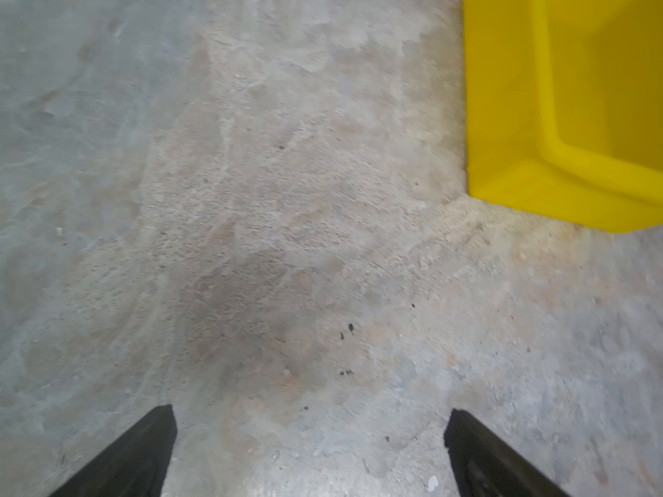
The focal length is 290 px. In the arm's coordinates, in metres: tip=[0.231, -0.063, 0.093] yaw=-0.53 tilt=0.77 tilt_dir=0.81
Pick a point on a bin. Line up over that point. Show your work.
Bin: pixel (604, 142)
Where the gripper would land: (282, 378)
Gap right in the image ≈ 0.307 m
Gap up in the image ≈ 0.189 m
Image right, in the arm's axes = (cos(yaw), sin(yaw)) = (cos(-0.53), sin(-0.53)) = (0.863, -0.506)
Image up, in the arm's axes = (-sin(yaw), cos(yaw)) = (0.506, 0.863)
Move = gap right × image right + gap up × image up = 0.307 × (0.863, -0.506) + 0.189 × (0.506, 0.863) = (0.361, 0.008) m
Target = tip + move = (0.231, -0.063) + (0.361, 0.008) = (0.592, -0.055) m
Distance to move = √(0.361² + 0.008²) = 0.361 m
Lined up before moving (within 0.02 m)? 0.361 ≥ 0.02, so no
